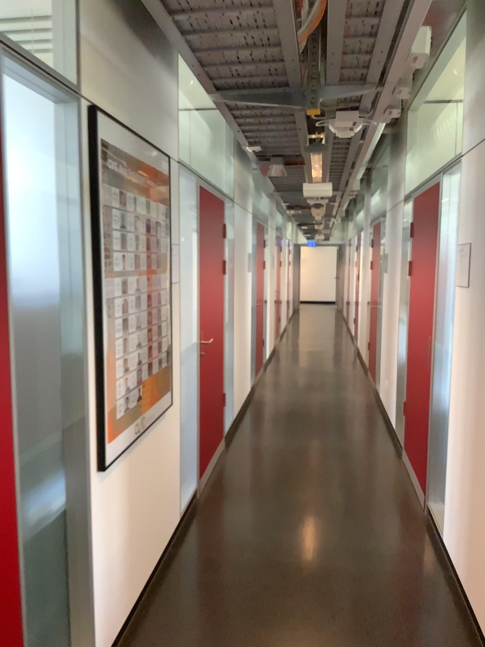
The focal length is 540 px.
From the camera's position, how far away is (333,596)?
8.55 ft

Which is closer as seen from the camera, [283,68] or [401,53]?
[401,53]

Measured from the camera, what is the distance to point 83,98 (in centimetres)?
181

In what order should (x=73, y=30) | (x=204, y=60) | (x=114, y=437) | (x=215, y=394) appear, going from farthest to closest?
(x=215, y=394) → (x=114, y=437) → (x=204, y=60) → (x=73, y=30)

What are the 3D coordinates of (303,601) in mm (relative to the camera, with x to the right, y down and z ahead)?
(292, 1349, 2570)

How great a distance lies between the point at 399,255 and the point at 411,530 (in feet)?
7.35

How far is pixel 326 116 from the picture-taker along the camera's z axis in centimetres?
260

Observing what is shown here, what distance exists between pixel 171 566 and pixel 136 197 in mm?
1899

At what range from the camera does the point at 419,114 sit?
4027 mm

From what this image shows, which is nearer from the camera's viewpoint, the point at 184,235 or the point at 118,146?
the point at 118,146

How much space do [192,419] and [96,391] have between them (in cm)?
158

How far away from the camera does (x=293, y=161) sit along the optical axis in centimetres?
404

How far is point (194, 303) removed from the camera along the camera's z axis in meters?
3.60

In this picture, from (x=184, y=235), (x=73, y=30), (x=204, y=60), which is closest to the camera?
(x=73, y=30)

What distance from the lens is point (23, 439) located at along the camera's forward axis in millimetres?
1615

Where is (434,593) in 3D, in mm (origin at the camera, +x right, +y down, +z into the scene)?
(936, 1345, 2631)

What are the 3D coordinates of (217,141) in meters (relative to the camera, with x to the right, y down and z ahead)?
(-0.18, -1.27, 3.95)

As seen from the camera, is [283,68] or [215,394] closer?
[283,68]

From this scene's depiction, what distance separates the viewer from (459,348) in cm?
272

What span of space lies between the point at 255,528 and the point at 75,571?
58.4 inches

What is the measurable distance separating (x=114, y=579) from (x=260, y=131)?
2.32 m

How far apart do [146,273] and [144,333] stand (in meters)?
0.27

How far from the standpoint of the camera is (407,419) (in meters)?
4.34
